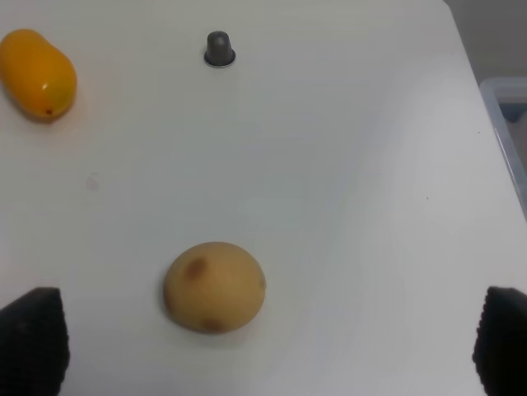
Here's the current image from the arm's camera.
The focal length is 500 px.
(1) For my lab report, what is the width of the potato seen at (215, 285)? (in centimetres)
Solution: Approx. 7.5 centimetres.
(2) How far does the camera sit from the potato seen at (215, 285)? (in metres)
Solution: Approx. 0.348 metres.
